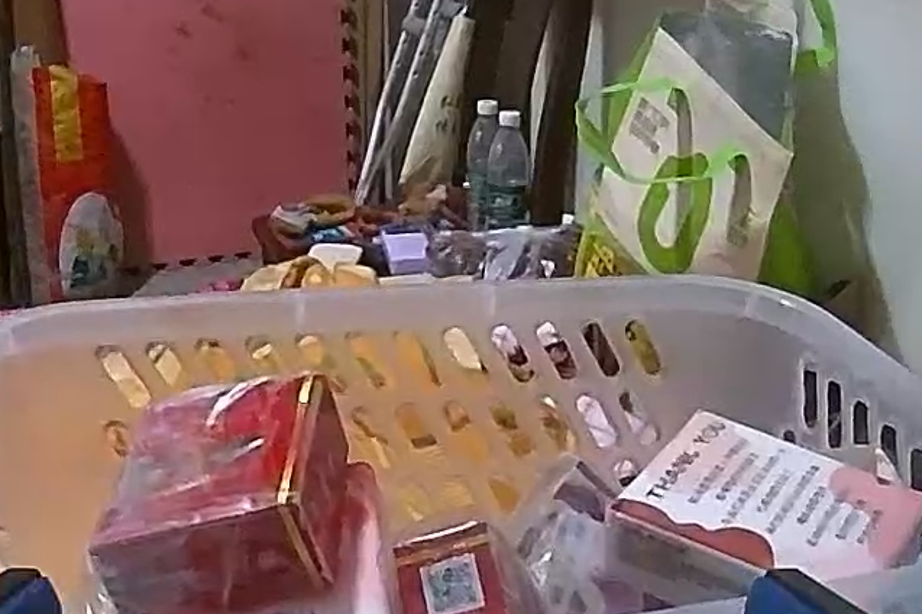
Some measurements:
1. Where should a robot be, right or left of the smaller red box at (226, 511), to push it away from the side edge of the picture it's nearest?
Left
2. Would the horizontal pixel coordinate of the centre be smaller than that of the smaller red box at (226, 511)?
No
